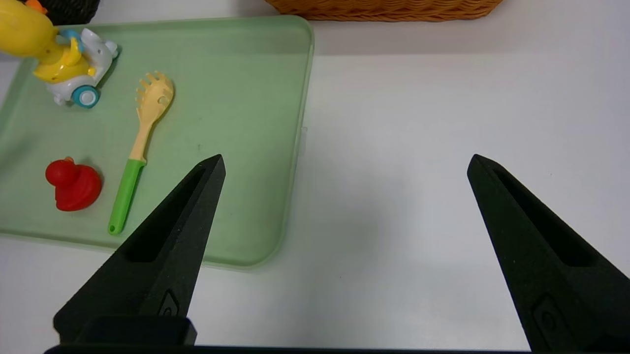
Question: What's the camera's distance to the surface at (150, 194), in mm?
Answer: 321 mm

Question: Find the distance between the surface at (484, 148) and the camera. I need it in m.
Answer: 0.283 m

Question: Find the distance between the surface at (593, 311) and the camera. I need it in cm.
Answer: 6.7 cm

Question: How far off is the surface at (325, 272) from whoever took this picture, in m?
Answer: 0.269 m

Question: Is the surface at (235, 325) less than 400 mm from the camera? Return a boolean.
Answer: true

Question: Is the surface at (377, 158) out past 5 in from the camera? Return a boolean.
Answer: true

